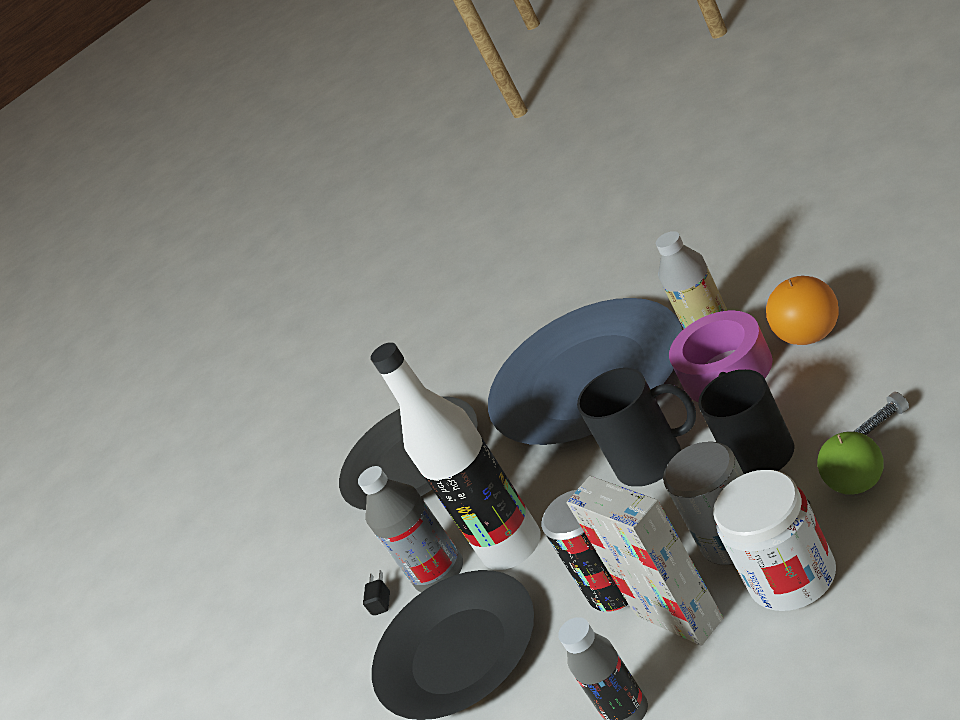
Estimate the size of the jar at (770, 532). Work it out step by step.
True span ~ 13.3 cm
Edge pixels: (742, 475), (806, 604)
Span in pixels = sqrt((806 - 742)**2 + (604 - 475)**2) = 144 px
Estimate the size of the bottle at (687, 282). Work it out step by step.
True span ~ 11.2 cm
Edge pixels: (665, 233), (703, 316)
Span in pixels = sqrt((703 - 665)**2 + (316 - 233)**2) = 91 px
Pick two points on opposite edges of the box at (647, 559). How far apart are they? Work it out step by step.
True span ~ 19.2 cm
Edge pixels: (597, 478), (700, 645)
Span in pixels = sqrt((700 - 597)**2 + (645 - 478)**2) = 196 px
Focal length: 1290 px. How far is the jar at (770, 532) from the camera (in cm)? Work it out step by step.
Depth = focal length * true span / span in pixels = 1290 * 13.3 / 144 = 119.1 cm
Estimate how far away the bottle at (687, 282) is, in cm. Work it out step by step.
Depth = focal length * true span / span in pixels = 1290 * 11.2 / 91 = 158.8 cm
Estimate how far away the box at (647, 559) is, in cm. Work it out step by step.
Depth = focal length * true span / span in pixels = 1290 * 19.2 / 196 = 126.4 cm
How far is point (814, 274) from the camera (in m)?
1.593
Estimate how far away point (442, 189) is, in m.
2.266
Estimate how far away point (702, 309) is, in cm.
156.2
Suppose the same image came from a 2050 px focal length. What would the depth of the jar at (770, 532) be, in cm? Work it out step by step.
Depth = focal length * true span / span in pixels = 2050 * 13.3 / 144 = 189.3 cm
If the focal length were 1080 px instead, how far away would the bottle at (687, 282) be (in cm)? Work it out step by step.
Depth = focal length * true span / span in pixels = 1080 * 11.2 / 91 = 132.9 cm
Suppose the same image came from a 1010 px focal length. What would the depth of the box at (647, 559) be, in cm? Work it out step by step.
Depth = focal length * true span / span in pixels = 1010 * 19.2 / 196 = 98.9 cm
